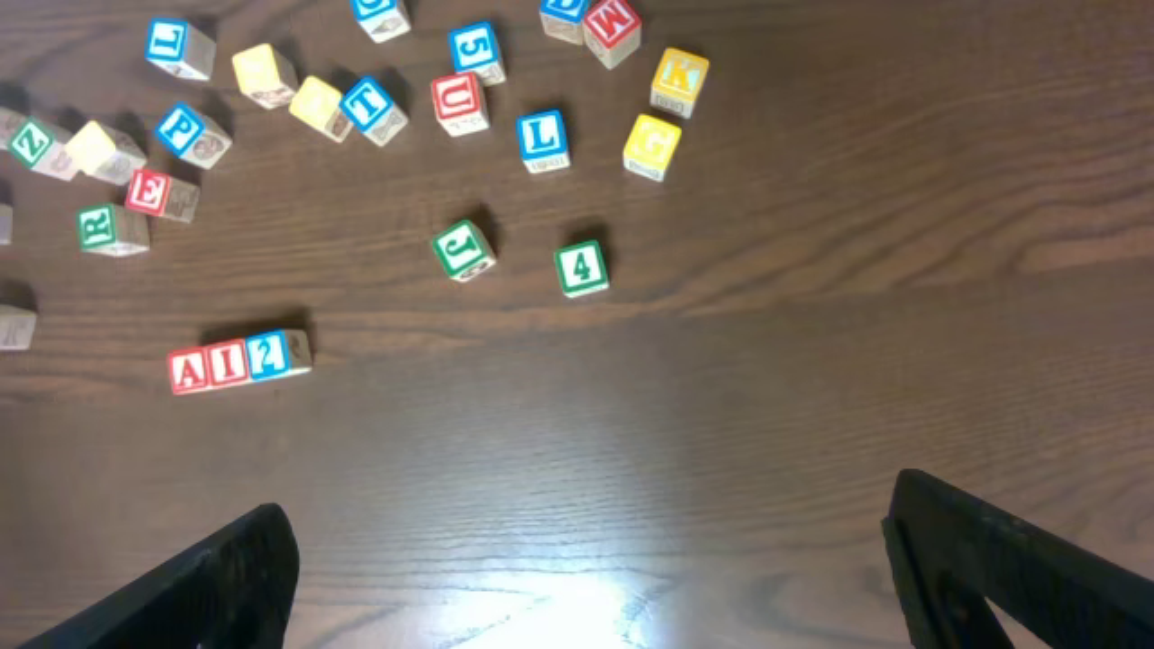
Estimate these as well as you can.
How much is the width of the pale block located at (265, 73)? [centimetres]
3.8 cm
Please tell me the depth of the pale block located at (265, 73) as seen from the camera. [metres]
0.410 m
